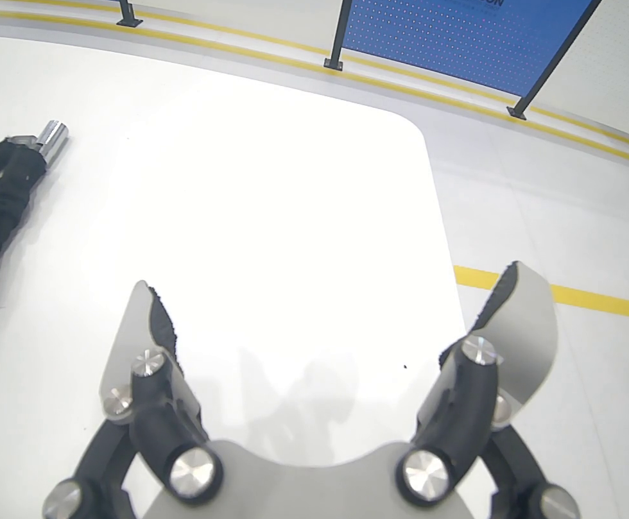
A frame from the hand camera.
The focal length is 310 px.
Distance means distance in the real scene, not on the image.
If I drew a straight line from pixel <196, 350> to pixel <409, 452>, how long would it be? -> roughly 178 mm
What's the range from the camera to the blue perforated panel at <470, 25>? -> roughly 1846 mm
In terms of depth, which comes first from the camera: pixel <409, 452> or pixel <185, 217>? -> pixel <409, 452>
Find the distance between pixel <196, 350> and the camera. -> roughly 204 mm
